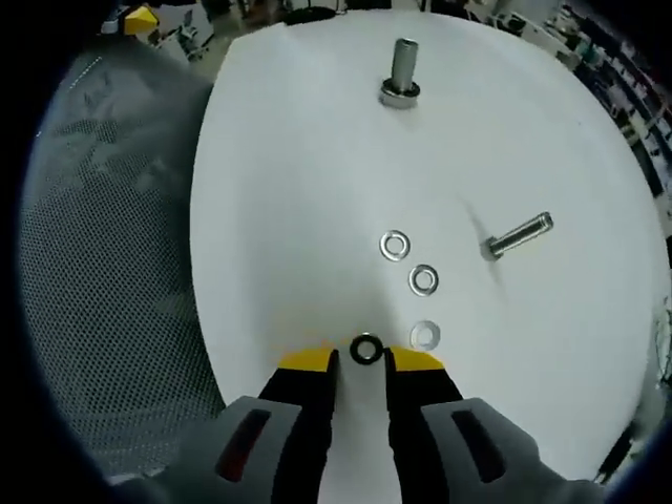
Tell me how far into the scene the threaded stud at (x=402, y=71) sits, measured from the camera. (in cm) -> That's 13.8 cm.
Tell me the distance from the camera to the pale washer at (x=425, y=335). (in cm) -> Somewhere near 12.5 cm.
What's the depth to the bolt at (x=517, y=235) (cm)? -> About 10.4 cm.
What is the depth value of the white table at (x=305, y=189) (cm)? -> Around 15.2 cm.
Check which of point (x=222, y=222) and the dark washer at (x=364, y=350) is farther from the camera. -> Probably point (x=222, y=222).
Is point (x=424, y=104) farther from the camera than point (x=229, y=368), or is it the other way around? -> Probably point (x=424, y=104).
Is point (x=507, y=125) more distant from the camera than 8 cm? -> yes
